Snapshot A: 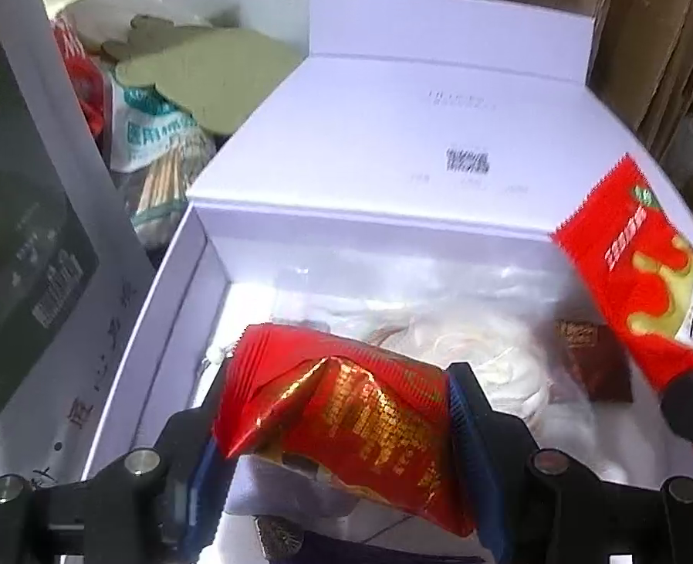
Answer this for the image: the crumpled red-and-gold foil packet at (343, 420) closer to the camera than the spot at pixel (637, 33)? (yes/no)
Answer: yes
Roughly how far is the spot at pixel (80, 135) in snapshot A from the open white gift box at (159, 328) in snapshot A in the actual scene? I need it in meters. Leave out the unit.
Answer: 0.074
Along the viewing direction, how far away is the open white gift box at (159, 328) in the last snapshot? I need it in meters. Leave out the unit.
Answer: 0.162
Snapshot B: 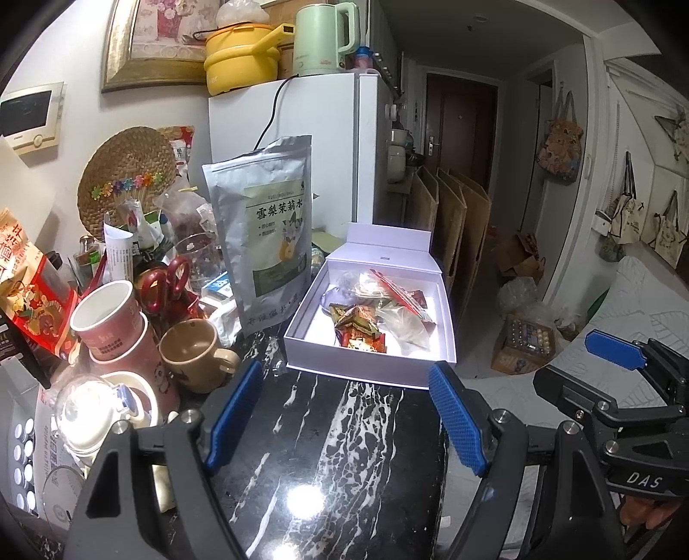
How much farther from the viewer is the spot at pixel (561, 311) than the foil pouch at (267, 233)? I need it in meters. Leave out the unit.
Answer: 0.897
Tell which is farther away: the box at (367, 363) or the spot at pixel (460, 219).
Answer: spot at pixel (460, 219)
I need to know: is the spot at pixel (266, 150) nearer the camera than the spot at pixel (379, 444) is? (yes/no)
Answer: no
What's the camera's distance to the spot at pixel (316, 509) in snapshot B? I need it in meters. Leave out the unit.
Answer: 0.199
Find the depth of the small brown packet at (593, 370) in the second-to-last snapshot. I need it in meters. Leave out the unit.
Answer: 0.183
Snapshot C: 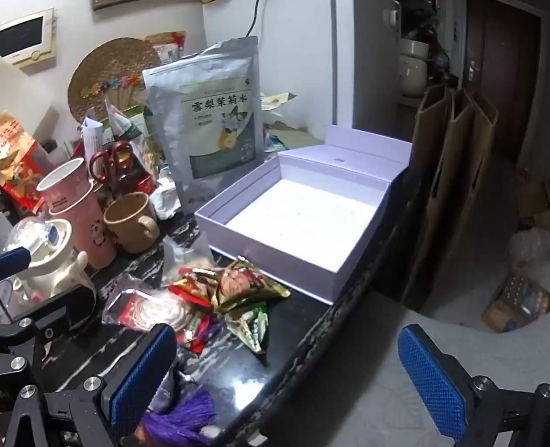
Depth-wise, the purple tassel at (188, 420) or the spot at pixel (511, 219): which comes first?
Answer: purple tassel at (188, 420)
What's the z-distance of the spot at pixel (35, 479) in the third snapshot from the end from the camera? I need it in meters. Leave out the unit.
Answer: 0.148
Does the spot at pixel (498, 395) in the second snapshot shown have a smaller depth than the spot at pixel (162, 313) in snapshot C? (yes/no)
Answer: no
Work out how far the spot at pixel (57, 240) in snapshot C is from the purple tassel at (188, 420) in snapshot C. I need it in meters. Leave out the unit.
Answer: 0.260
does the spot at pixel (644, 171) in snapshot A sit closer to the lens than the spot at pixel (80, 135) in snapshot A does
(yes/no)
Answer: no
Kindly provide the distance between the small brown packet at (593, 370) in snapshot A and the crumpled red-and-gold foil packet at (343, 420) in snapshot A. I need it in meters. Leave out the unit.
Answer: 0.140
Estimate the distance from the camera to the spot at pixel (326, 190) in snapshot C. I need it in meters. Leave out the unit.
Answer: 0.491
